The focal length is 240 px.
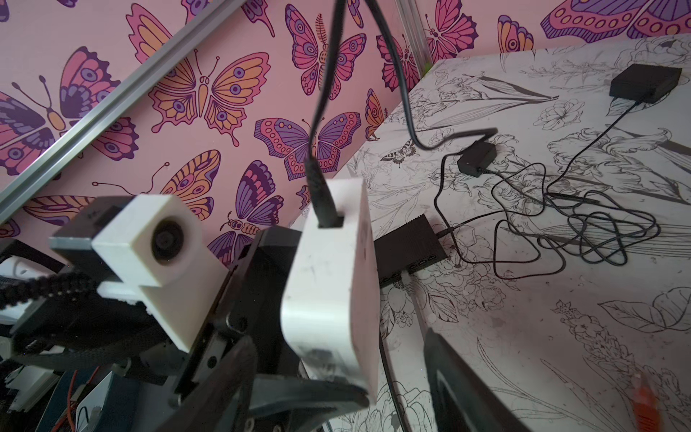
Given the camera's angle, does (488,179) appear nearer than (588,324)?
No

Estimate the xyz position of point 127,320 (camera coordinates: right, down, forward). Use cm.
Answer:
(-14.1, 6.9, 16.2)

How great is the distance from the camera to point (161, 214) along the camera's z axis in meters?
0.11

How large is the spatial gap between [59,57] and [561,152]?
78.2 cm

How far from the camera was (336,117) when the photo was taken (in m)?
0.66

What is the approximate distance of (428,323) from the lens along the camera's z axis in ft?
1.02

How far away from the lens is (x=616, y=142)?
312 millimetres

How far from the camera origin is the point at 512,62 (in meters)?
0.51

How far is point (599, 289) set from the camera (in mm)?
244

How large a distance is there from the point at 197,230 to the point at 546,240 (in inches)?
14.35

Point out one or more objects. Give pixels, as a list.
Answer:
- tangled cord (579, 224)

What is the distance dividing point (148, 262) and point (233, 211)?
53.9 cm

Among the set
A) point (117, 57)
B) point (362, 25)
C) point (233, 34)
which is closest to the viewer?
point (117, 57)

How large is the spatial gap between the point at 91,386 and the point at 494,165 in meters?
0.99

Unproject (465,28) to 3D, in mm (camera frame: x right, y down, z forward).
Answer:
(306, -409, 586)

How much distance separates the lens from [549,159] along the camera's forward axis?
34.8 cm

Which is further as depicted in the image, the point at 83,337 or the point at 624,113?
the point at 624,113

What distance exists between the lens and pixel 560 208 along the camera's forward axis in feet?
1.00
